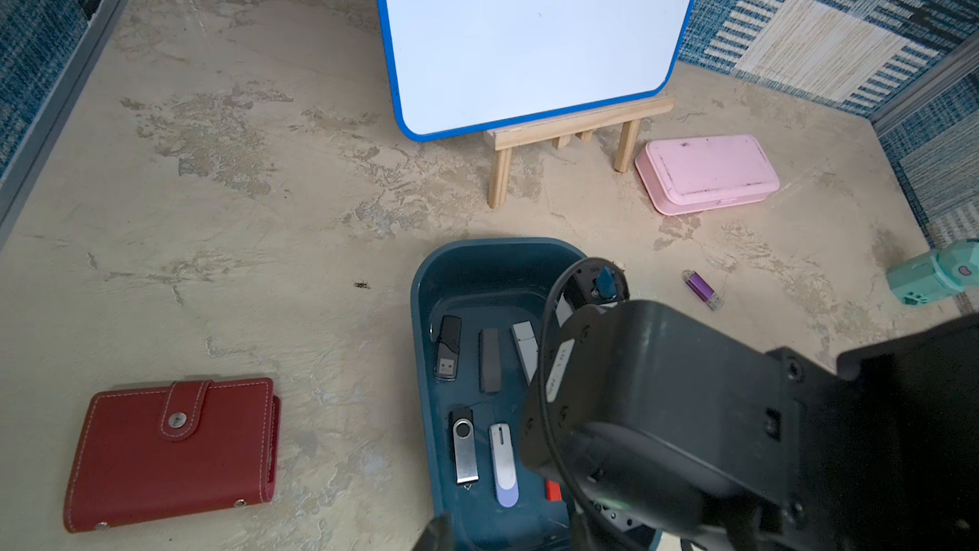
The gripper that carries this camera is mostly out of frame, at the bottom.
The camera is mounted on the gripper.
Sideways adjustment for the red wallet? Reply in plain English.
The off-center distance of the red wallet from the gripper centerline is 218 millimetres to the left.
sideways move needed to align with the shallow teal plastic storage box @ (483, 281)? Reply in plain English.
Lining my fingers up with the shallow teal plastic storage box takes a sideways move of 32 millimetres to the left.
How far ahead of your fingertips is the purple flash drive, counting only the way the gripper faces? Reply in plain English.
The forward distance from the fingertips along the approach axis to the purple flash drive is 342 millimetres.
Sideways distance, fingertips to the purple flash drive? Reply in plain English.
To be in line with the purple flash drive, the fingertips should slide 203 millimetres to the right.
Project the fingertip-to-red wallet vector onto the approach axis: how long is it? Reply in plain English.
Only counting the approach direction, the red wallet is forward of the fingertip plane by 119 millimetres.
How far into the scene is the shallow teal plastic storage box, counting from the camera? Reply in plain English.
Seen from the camera, the shallow teal plastic storage box lies at a depth of 345 millimetres.
